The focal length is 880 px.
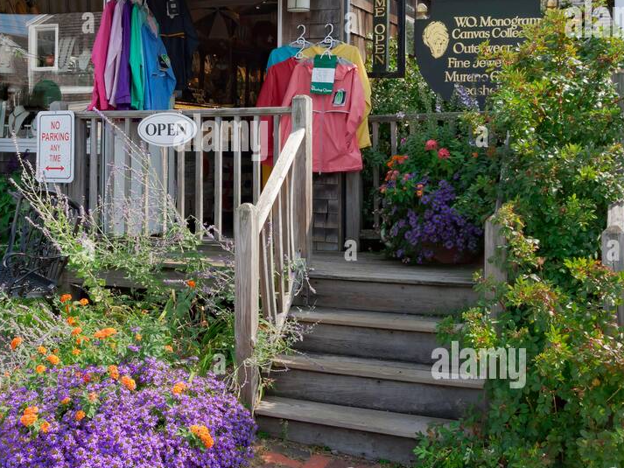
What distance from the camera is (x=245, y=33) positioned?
373 inches

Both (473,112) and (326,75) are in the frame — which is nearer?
(473,112)

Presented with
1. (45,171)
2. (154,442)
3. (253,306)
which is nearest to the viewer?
(154,442)

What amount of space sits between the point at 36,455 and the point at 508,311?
6.77 feet

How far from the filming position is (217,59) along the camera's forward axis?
925 cm

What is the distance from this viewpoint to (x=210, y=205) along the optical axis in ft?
25.7

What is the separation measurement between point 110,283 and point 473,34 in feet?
10.9

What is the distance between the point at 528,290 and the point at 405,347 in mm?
1309

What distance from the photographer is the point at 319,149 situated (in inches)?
246

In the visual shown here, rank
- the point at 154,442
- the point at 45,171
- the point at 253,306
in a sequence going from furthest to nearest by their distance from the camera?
1. the point at 45,171
2. the point at 253,306
3. the point at 154,442

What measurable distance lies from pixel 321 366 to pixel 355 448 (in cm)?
48

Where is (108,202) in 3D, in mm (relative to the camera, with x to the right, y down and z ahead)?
(-1370, -209, 5789)

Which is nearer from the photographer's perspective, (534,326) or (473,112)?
(534,326)

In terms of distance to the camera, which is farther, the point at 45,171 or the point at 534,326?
the point at 45,171

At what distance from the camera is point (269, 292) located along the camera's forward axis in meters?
4.69

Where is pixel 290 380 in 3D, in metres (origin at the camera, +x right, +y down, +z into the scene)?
(-0.12, 0.78, 4.77)

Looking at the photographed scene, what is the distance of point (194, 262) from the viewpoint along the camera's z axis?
4908 mm

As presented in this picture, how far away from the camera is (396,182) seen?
5734mm

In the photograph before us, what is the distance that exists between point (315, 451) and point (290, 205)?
4.69ft

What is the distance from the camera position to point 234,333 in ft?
14.9

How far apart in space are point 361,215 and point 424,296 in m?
1.43

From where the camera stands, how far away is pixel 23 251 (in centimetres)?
577

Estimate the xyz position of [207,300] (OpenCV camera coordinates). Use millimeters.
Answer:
(-591, 376, 4956)
